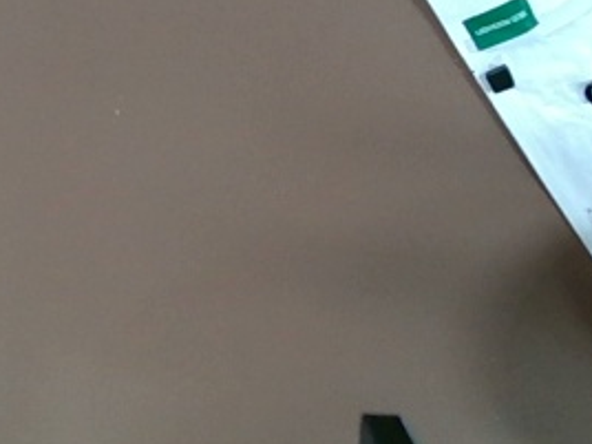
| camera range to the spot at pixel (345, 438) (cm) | 67 |
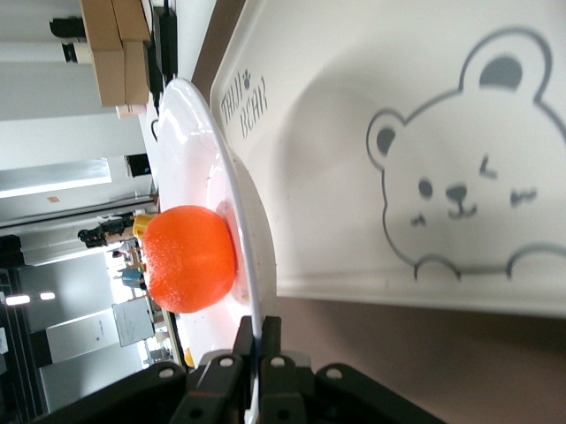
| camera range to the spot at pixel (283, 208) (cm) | 34 |
